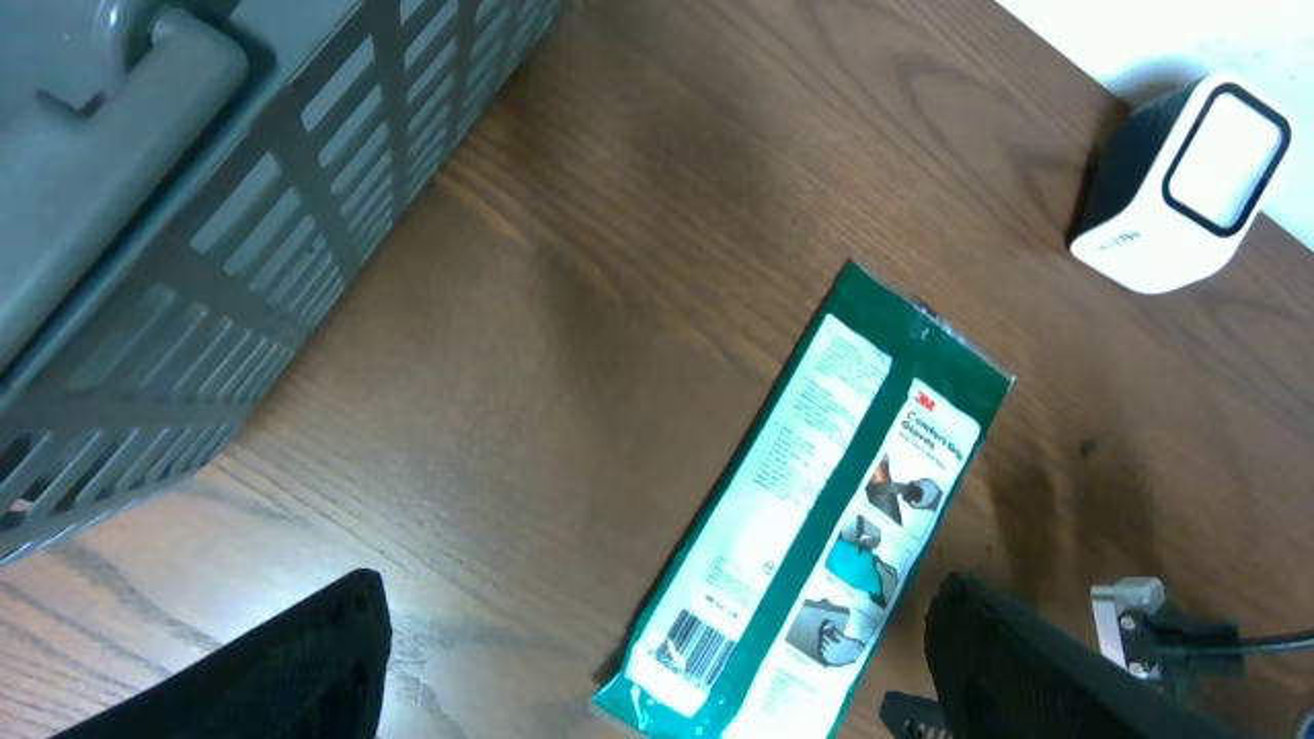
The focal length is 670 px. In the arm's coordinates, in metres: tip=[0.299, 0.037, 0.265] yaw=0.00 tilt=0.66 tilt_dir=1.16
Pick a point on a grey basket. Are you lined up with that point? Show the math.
Grey basket: pixel (194, 278)
Going straight down, the gripper lands at: (504, 502)
Offset right in the picture ≈ -0.086 m
Offset up in the picture ≈ 0.060 m
Picture right, in the arm's axes = (cos(yaw), sin(yaw)) = (cos(0.00), sin(0.00)) = (1.000, 0.000)
Picture up, in the arm's axes = (-sin(yaw), cos(yaw)) = (0.000, 1.000)
Move = offset right × picture right + offset up × picture up = -0.086 × (1.000, 0.000) + 0.060 × (0.000, 1.000) = (-0.086, 0.060) m
New position = tip + move = (0.299, 0.037) + (-0.086, 0.060) = (0.213, 0.097) m
Length of the move = √((-0.086)² + 0.060²) = 0.105 m
Lined up (within 0.02 m)? 0.105 ≥ 0.02, so no
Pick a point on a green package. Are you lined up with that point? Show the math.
Green package: pixel (760, 627)
Going straight down, the gripper lands at: (504, 502)
Offset right in the picture ≈ 0.140 m
Offset up in the picture ≈ -0.068 m
Picture right, in the arm's axes = (cos(yaw), sin(yaw)) = (cos(0.00), sin(0.00)) = (1.000, 0.000)
Picture up, in the arm's axes = (-sin(yaw), cos(yaw)) = (0.000, 1.000)
Move = offset right × picture right + offset up × picture up = 0.140 × (1.000, 0.000) + (-0.068) × (0.000, 1.000) = (0.140, -0.068) m
New position = tip + move = (0.299, 0.037) + (0.140, -0.068) = (0.439, -0.031) m
Length of the move = √(0.140² + (-0.068)²) = 0.156 m
Lined up (within 0.02 m)? 0.156 ≥ 0.02, so no
